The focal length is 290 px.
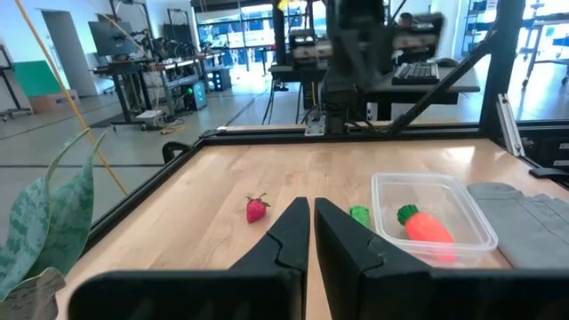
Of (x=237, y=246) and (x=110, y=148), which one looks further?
(x=110, y=148)

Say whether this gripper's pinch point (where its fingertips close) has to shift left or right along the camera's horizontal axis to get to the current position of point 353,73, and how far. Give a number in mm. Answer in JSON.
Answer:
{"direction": "right", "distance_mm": 71}

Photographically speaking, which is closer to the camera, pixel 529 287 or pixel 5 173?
pixel 529 287

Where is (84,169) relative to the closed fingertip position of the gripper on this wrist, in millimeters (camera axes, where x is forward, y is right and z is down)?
(82, -146, -15)

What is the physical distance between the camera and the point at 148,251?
1.315ft

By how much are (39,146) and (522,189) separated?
492.6 centimetres

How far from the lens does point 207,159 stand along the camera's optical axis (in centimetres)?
70.3

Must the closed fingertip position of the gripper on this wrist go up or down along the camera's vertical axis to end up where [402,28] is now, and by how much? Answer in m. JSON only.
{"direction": "up", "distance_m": 0.176}

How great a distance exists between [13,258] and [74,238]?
0.028m

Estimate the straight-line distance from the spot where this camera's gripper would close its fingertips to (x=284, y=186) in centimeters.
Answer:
44.2

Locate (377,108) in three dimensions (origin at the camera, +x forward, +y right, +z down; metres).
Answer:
(1.059, 0.334, -0.202)

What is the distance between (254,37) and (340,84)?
4.412 m

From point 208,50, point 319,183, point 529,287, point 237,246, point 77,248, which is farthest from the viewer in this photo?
point 208,50

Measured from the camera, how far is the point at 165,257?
38.7 cm

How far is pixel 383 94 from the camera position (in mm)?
1021

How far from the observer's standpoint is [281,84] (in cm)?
127.2

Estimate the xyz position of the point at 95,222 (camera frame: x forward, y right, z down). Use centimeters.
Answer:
(44.9, -30.1, 9.4)

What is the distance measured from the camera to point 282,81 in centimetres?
123.2

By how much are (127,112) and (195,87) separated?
41.56 inches

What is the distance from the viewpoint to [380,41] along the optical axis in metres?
0.335

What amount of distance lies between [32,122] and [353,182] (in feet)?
20.009

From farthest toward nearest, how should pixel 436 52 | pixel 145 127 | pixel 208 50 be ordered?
1. pixel 208 50
2. pixel 145 127
3. pixel 436 52

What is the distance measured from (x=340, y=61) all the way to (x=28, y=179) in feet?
11.901

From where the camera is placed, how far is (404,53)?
0.355 metres

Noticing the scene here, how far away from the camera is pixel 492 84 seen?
0.639m

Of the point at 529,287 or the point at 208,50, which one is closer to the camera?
the point at 529,287

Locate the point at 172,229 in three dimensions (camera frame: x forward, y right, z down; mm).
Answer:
(444, -176, 104)
